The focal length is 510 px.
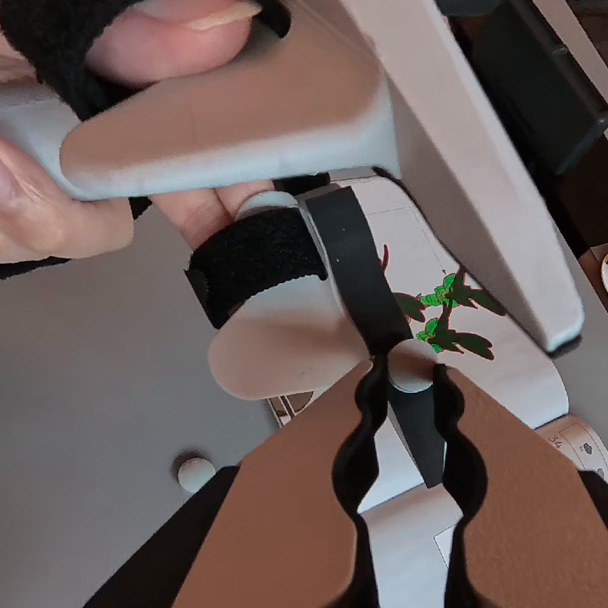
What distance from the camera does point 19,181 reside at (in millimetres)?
134

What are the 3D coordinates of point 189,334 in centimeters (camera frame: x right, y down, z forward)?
(-5.4, 1.9, 28.2)

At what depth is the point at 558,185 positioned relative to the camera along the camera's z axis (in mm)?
404

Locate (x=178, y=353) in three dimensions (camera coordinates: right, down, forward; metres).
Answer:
(-0.059, 0.028, 0.275)

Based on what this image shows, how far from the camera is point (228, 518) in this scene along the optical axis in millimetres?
84

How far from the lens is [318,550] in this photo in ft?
0.24

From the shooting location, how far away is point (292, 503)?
85 mm

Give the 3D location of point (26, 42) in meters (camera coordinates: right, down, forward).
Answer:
(-0.039, -0.036, 0.097)

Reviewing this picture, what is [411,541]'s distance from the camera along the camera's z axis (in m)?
0.24

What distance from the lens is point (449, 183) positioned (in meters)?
0.07

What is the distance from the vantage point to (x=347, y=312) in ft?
0.53

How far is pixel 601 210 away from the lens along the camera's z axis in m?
0.40
